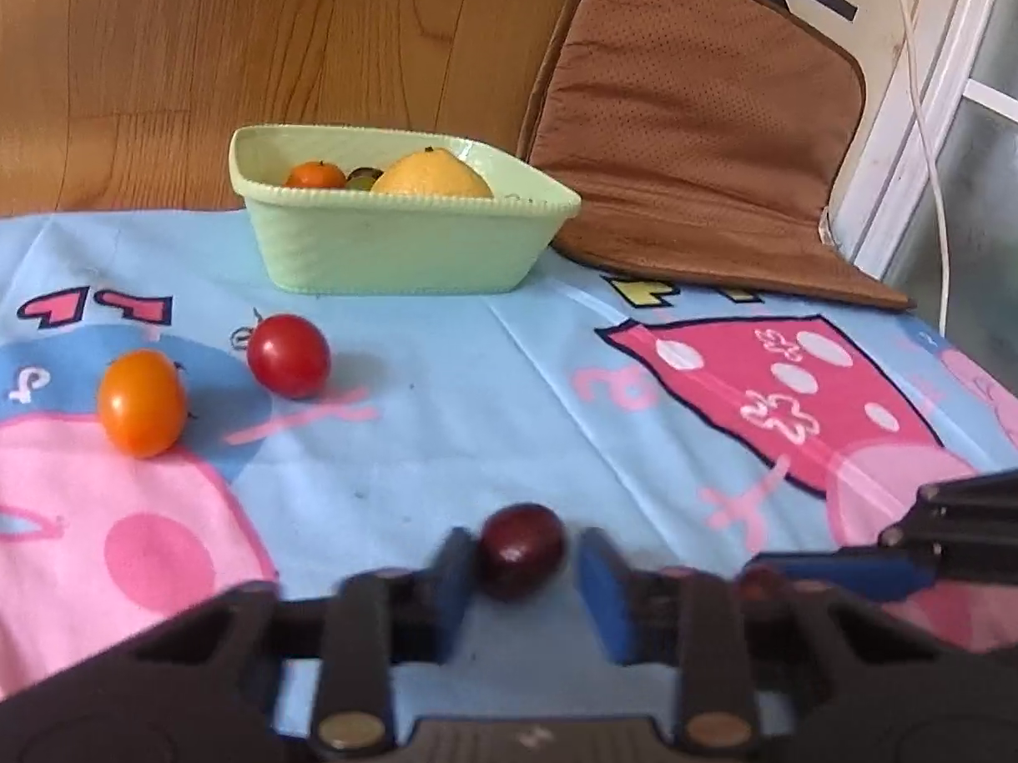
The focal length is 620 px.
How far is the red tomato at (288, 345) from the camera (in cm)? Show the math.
Real size ≈ 2.9 cm
Opposite edges: (288, 313), (288, 399)
Size in the image = 399 − 313 = 86 px
Depth = focal length × real size / size in the image = 620 × 2.9 / 86 = 20.9 cm
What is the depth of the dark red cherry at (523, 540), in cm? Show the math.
Real size ≈ 2.4 cm
Opposite edges: (523, 504), (523, 599)
Size in the image = 599 − 504 = 95 px
Depth = focal length × real size / size in the image = 620 × 2.4 / 95 = 15.7 cm
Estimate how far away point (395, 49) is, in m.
0.370
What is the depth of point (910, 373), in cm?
37.5
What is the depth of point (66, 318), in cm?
20.4
